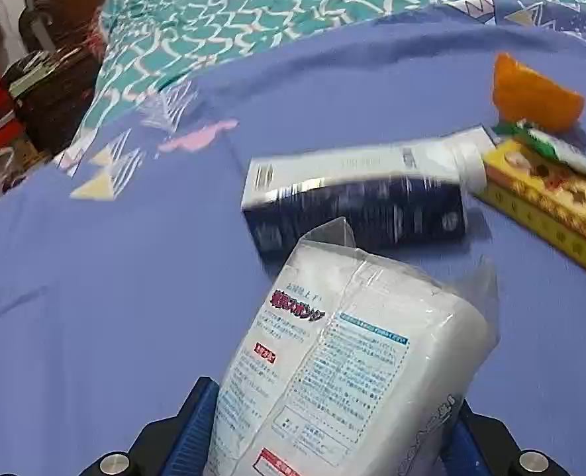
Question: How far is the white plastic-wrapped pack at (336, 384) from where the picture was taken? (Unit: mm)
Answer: Close to 89 mm.

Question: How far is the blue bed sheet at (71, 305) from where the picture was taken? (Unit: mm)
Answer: 260 mm from the camera.

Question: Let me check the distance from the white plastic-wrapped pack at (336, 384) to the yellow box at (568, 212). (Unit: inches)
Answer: 7.3 in

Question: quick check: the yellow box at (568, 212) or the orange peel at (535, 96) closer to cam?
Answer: Pretty sure it's the yellow box.

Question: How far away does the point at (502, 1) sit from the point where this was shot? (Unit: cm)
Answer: The depth is 47.1 cm.

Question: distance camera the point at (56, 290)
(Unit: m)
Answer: Around 0.276 m.

